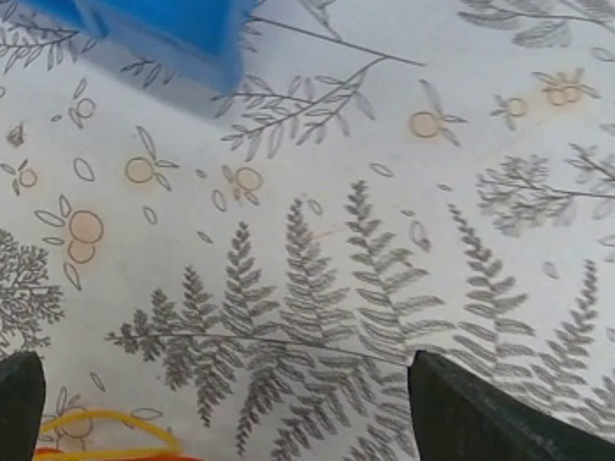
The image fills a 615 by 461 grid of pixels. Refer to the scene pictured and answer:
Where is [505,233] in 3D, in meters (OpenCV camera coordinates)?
(0.058, 0.001, 0.213)

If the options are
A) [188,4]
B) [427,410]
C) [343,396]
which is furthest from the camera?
[343,396]

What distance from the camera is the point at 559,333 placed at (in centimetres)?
21.0

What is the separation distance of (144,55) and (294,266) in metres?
0.08

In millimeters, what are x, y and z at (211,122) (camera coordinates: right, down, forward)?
(-30, -33, 214)

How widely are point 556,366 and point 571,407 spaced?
0.49 inches

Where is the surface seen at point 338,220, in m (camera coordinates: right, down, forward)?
(0.009, -0.003, 0.211)

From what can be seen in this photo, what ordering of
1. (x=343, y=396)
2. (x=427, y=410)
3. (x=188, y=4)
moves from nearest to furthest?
(x=427, y=410), (x=188, y=4), (x=343, y=396)

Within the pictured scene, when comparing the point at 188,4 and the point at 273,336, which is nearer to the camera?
the point at 188,4

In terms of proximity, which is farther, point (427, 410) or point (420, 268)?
point (420, 268)

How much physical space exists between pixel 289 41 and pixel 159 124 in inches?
1.87

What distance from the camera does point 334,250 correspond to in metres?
0.21

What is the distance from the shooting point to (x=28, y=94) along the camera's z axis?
213mm

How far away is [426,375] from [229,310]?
80 millimetres

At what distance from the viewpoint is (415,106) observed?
8.54 inches

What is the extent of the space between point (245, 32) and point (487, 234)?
0.10 metres

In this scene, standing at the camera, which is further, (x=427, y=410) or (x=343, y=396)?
(x=343, y=396)

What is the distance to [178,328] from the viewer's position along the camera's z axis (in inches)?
8.07

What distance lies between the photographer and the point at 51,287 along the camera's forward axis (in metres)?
0.20

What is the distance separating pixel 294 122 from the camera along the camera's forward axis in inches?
8.46

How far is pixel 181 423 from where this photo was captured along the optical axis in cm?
20.1

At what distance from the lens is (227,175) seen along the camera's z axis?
0.21m
